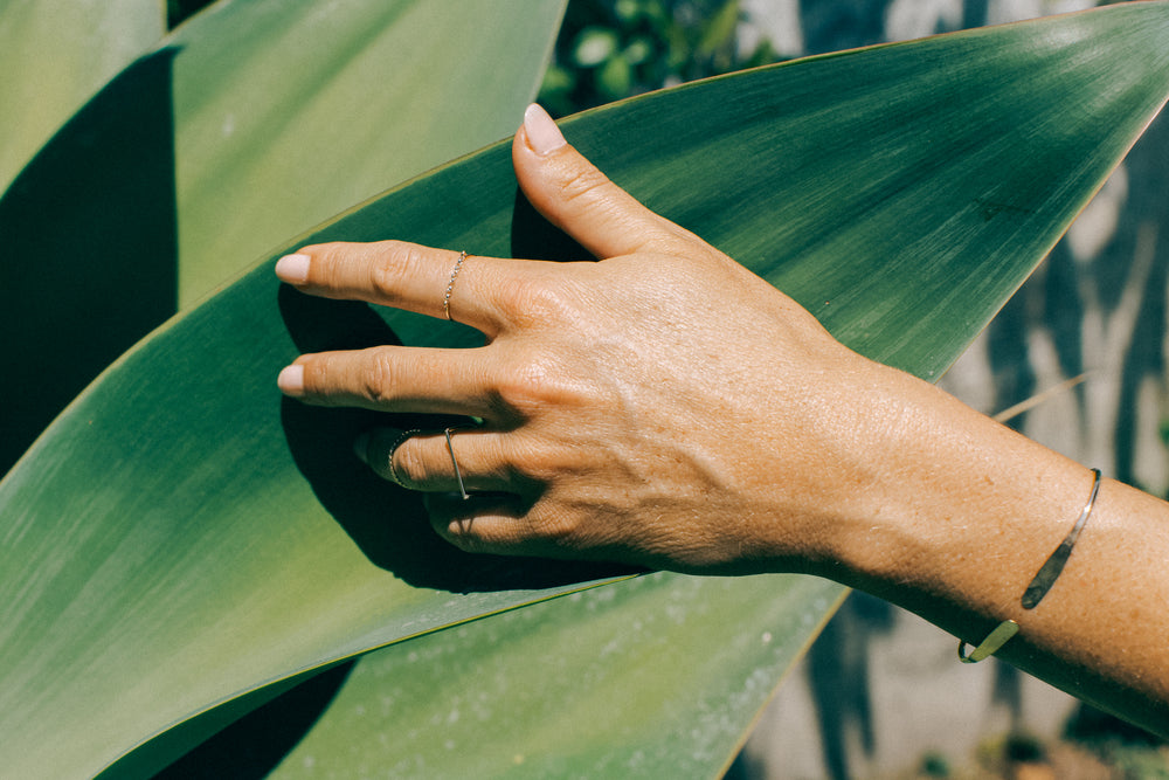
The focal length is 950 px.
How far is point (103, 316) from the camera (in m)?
0.280
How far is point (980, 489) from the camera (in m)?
0.247
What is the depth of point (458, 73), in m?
0.289
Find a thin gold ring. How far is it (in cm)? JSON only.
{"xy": [456, 466], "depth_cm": 24.8}
